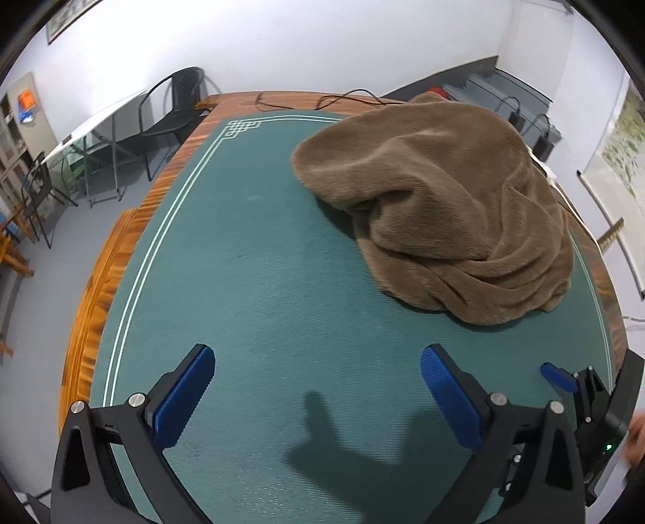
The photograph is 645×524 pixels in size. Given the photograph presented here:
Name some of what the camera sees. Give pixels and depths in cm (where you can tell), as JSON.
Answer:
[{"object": "glass desk", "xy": [101, 133]}, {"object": "wooden table", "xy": [97, 282]}, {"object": "green mat", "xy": [250, 282], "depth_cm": 22.0}, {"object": "brown fleece garment", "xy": [440, 206], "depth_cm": 16.2}]

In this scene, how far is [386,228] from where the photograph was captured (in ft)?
0.602

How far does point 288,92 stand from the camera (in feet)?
1.674

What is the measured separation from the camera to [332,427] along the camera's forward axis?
157mm

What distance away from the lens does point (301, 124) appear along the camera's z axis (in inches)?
15.08

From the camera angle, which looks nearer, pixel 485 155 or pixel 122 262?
pixel 485 155

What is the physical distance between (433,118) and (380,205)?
0.140 metres

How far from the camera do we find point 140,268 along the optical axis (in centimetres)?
22.6

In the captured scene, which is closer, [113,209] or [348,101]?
[348,101]

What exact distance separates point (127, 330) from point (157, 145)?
228.9 cm

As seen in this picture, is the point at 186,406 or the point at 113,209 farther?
the point at 113,209

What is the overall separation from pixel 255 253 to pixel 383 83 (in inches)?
73.57

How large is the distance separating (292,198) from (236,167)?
0.368 feet

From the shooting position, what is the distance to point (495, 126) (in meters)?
0.179

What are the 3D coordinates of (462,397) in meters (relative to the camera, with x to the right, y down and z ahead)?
(0.050, 0.042, 0.066)

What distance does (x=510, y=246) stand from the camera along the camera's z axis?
0.173 metres

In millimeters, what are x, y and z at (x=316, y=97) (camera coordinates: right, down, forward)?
(-2, -422, 483)

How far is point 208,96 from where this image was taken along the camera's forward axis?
134.1cm
